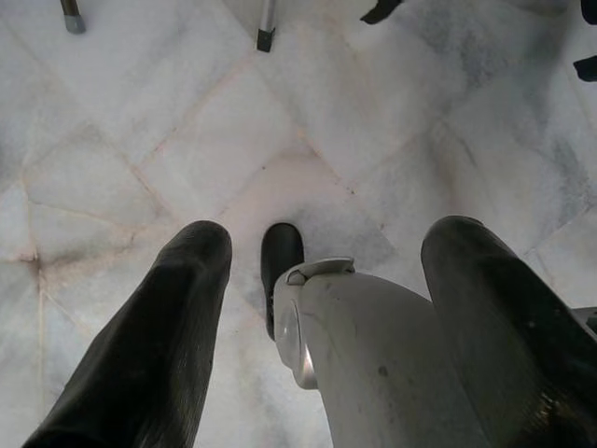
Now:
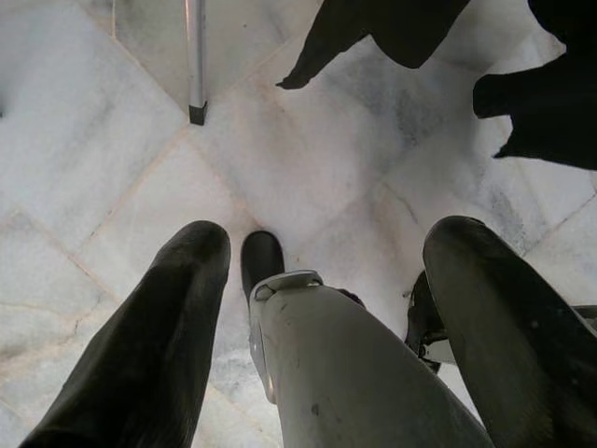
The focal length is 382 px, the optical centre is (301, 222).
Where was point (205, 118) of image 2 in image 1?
[272, 45]
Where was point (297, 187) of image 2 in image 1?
[356, 119]
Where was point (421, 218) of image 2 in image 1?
[479, 162]
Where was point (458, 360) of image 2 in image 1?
on the gripper
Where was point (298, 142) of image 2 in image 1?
[361, 75]
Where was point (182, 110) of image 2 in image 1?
[250, 37]
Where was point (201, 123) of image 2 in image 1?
[268, 50]
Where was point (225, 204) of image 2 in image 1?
[284, 131]
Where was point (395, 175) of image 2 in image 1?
[456, 115]
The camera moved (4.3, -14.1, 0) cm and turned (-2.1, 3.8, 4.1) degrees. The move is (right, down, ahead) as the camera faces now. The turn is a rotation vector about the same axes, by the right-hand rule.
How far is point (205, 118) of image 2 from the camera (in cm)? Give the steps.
Match in image 1: (272, 45)
Lens distortion: small
Corrected for the turn = (272, 45) rotated by (2.1, -3.8, -4.1) degrees = (232, 30)
Parallax in y = 30 − 118 = -88 px
Pixels from centre = 30 − 222 = -192 px
Depth = (focal length × move down − pixels from centre × move ahead) ÷ parallax = (382 × (-14.1) − (-192) × 0) ÷ (-88) = (-5386.2 − 0) ÷ (-88) = -5386.2 ÷ (-88) = 61.2 cm
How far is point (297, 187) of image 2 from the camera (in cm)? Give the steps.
Match in image 1: (356, 119)
Lens distortion: small
Corrected for the turn = (356, 119) rotated by (2.1, -3.8, -4.1) degrees = (323, 102)
Parallax in y = 102 − 187 = -85 px
Pixels from centre = 102 − 222 = -120 px
Depth = (focal length × move down − pixels from centre × move ahead) ÷ parallax = (382 × (-14.1) − (-120) × 0) ÷ (-85) = (-5386.2 − 0) ÷ (-85) = -5386.2 ÷ (-85) = 63.4 cm
